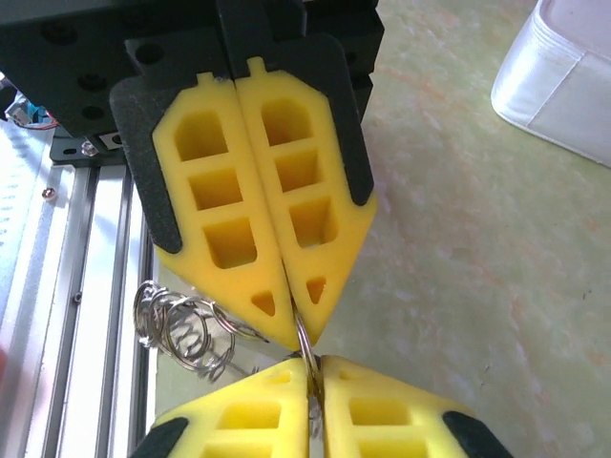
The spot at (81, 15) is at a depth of 8.0 cm.
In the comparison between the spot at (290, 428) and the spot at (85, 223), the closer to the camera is the spot at (290, 428).
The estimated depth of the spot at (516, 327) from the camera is 27.8 cm.
